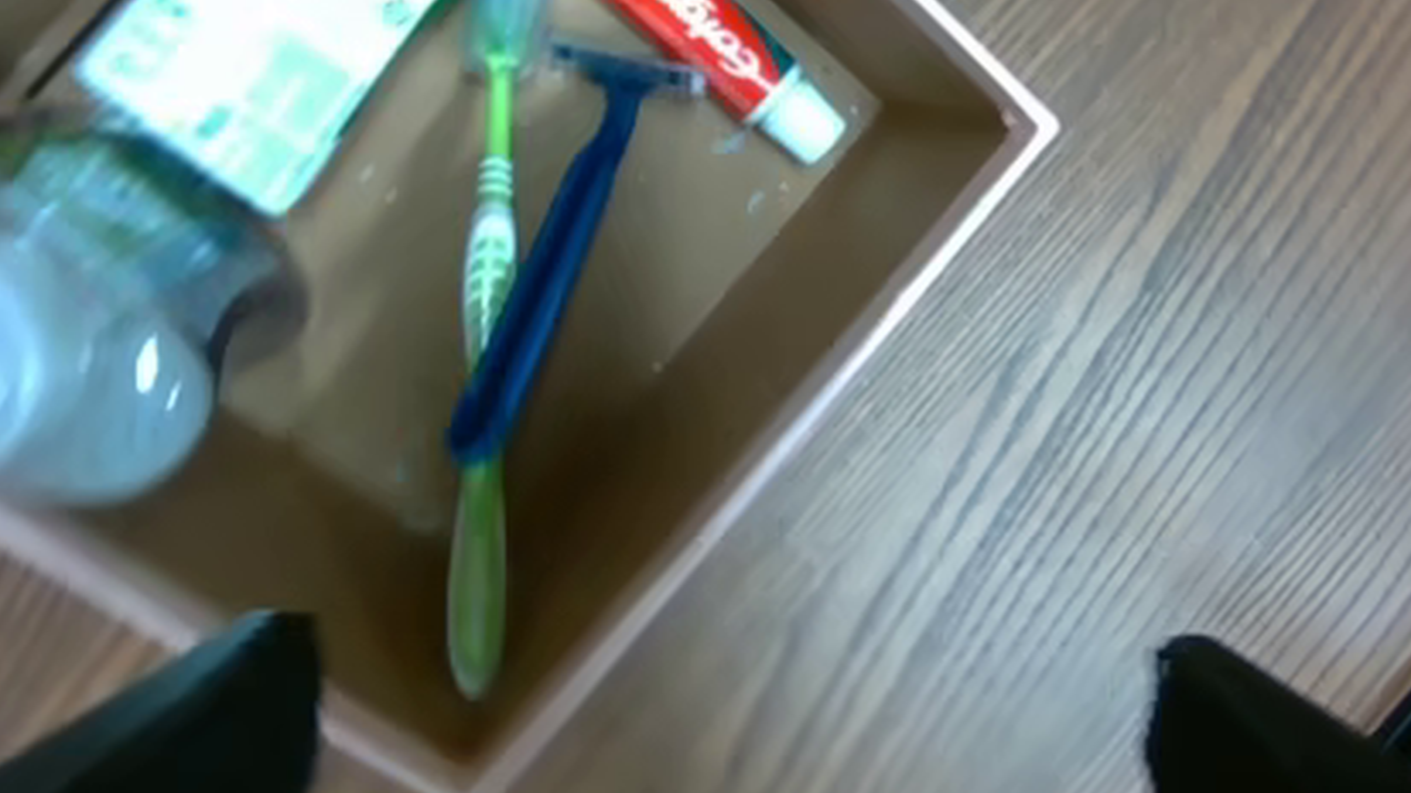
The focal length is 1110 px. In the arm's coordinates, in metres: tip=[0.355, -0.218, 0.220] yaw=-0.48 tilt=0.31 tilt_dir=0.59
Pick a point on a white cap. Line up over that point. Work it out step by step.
White cap: at (797, 117)
Going straight down, the gripper lands at: (606, 253)
Error right in the image ≈ 0.051 m
Error up in the image ≈ 0.039 m
Image right, in the arm's axes = (cos(yaw), sin(yaw)) = (cos(-0.48), sin(-0.48)) = (0.887, -0.462)
Image up, in the arm's axes = (-sin(yaw), cos(yaw)) = (0.462, 0.887)
Move = error right · image right + error up · image up = 0.051 · (0.887, -0.462) + 0.039 · (0.462, 0.887) = (0.063, 0.011) m
New position = tip + move = (0.355, -0.218) + (0.063, 0.011) = (0.418, -0.207) m
Distance to move = √(0.063² + 0.011²) = 0.064 m
Lined up before the move (within 0.02 m)? 0.064 ≥ 0.02, so no
